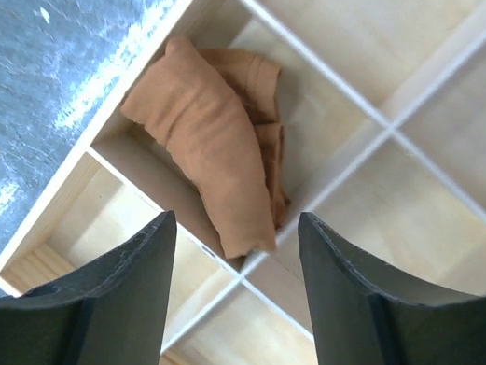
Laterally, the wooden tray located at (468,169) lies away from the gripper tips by one hundred thirty-five millimetres to the right.
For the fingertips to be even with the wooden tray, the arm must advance fifty-seven millimetres.
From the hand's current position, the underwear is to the left.
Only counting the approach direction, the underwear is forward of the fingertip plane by forty-seven millimetres.
